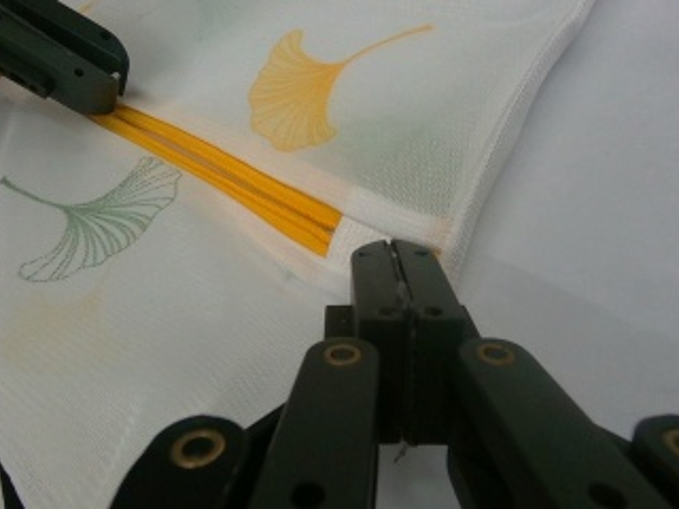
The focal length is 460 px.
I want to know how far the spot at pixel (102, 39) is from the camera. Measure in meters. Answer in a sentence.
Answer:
Relative to the camera, the spot at pixel (102, 39) sits at a depth of 0.163m.
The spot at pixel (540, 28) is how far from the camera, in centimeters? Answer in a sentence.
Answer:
The distance from the camera to the spot at pixel (540, 28) is 12.3cm.
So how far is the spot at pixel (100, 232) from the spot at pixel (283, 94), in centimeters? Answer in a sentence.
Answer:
The estimated distance from the spot at pixel (283, 94) to the spot at pixel (100, 232) is 7.2cm.
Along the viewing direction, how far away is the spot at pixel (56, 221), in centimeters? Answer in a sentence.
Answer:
The spot at pixel (56, 221) is at a depth of 16.0cm.
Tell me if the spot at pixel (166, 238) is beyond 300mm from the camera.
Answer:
no
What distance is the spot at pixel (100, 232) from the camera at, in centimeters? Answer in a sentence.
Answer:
The z-distance from the camera to the spot at pixel (100, 232) is 14.6cm.
